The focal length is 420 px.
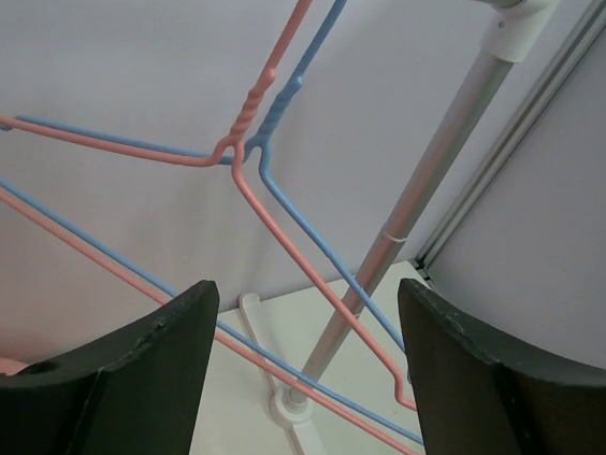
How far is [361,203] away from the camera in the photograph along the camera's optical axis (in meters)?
0.648

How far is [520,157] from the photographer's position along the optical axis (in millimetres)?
719

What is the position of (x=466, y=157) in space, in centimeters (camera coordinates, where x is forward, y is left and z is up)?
(72.1, -28.3, 12.0)

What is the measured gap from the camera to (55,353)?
1.767 feet

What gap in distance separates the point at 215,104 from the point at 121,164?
0.340ft

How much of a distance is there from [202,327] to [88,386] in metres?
0.066

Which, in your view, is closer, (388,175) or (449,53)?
(449,53)

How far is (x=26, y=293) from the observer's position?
1.470ft

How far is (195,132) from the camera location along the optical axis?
1.350ft

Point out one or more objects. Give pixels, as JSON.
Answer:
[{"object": "light blue hanger", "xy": [288, 93]}, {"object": "pale pink hanger", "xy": [246, 121]}]

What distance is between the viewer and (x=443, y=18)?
1.513ft

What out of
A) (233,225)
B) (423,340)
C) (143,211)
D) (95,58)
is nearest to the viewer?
(423,340)

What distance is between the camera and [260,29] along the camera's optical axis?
1.213 feet

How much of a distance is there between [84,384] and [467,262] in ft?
2.827

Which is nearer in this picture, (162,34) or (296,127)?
(162,34)

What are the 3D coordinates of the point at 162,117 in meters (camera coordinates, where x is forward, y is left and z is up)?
(0.384, 0.127, 0.099)

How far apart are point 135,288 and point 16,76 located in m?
0.291

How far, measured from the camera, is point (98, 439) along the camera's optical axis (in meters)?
0.068
